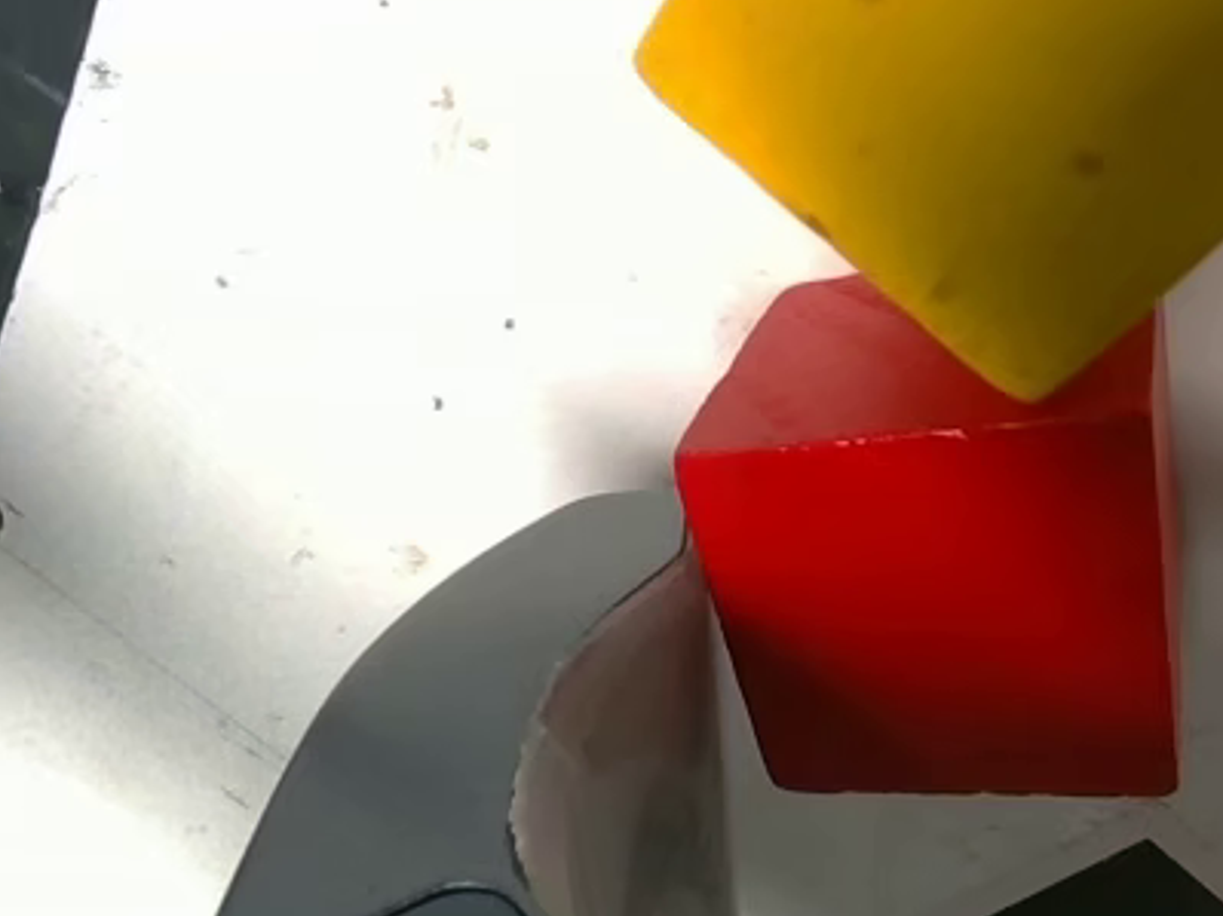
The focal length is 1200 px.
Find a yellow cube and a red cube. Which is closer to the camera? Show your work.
Yellow cube: at (1065, 81), depth ≈ 8.0 cm
Red cube: at (942, 571), depth ≈ 10.4 cm
Depths: 8.0 < 10.4
Answer: yellow cube
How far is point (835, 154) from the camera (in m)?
0.086
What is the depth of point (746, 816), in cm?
18.9
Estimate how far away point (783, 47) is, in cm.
8.4
